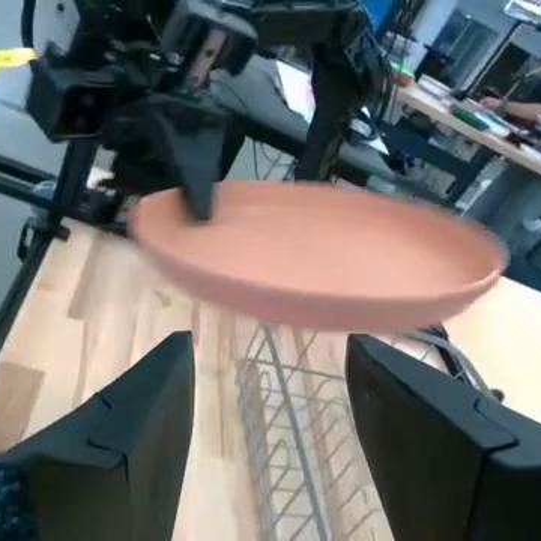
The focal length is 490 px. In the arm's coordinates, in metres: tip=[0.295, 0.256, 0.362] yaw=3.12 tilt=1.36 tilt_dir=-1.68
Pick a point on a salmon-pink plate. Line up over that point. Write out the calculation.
Salmon-pink plate: at (320, 257)
Going straight down, the gripper lands: below the picture
Offset right in the picture: about 0.067 m
Offset up in the picture: about 0.160 m
Picture right, in the arm's axes = (cos(yaw), sin(yaw)) = (cos(3.12), sin(3.12)) = (-1.000, 0.022)
Picture up, in the arm's axes = (-sin(yaw), cos(yaw)) = (-0.022, -1.000)
Move = offset right * picture right + offset up * picture up = 0.067 * (-1.000, 0.022) + 0.160 * (-0.022, -1.000) = (-0.071, -0.159) m
Goal = tip + move = (0.295, 0.256) + (-0.071, -0.159) = (0.224, 0.097) m
Length of the move = sqrt((-0.071)^2 + (-0.159)^2) = 0.174 m
Lined up before the move (within 0.02 m)? 0.174 >= 0.02, so no
